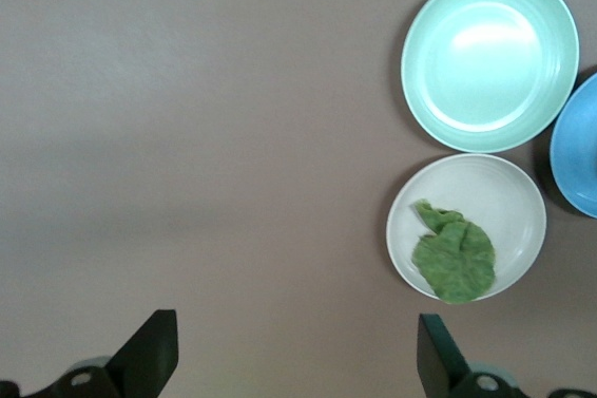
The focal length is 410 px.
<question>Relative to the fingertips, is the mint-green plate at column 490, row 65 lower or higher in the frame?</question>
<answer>higher</answer>
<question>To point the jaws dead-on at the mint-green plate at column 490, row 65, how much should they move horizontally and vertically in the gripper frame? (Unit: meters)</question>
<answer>0.204 m right; 0.165 m up</answer>
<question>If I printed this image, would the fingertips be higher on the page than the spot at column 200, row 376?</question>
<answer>yes</answer>
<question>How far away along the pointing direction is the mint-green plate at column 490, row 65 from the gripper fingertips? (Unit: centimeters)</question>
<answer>~32.4 cm</answer>
